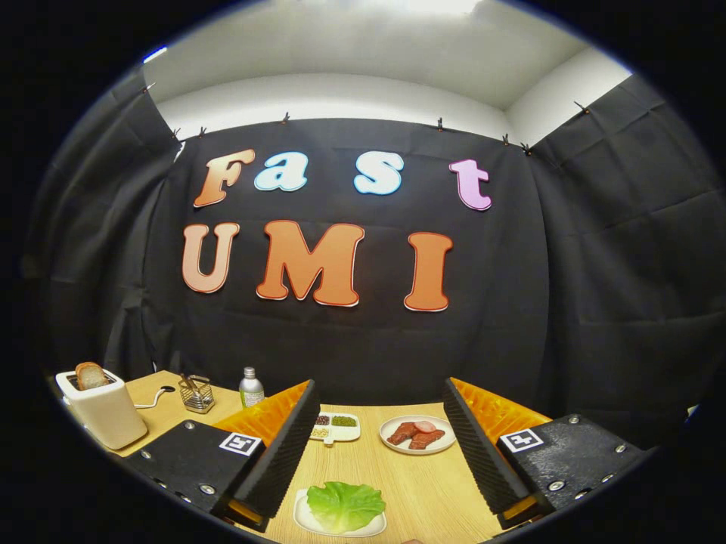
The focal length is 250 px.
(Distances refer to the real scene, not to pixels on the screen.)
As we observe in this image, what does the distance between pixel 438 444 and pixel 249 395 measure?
47.5 cm

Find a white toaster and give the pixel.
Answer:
(107, 412)

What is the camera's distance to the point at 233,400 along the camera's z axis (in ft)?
2.013

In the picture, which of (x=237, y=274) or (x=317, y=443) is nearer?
(x=317, y=443)

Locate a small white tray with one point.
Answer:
(304,517)

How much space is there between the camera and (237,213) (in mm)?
905

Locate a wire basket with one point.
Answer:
[197,393]

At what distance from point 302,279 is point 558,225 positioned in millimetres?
1063

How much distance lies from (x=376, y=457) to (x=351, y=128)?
1376 mm

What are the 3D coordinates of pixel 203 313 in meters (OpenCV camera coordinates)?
(-0.656, 0.186, 0.848)

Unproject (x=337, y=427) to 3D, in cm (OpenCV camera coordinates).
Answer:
(-7.6, 46.3, 52.6)

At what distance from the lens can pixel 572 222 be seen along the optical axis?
0.725 m

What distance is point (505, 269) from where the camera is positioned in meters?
0.850

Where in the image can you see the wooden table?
[420,483]

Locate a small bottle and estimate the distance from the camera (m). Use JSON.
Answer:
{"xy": [252, 387], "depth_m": 0.495}

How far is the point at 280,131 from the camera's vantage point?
0.993 m

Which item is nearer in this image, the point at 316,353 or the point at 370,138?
the point at 316,353

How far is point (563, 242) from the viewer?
764mm

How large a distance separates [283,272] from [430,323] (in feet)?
1.819

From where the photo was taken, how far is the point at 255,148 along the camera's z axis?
97.4cm

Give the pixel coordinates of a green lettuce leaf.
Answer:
(345, 504)

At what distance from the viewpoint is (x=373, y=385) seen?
2.562ft

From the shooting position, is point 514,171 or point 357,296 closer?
point 357,296
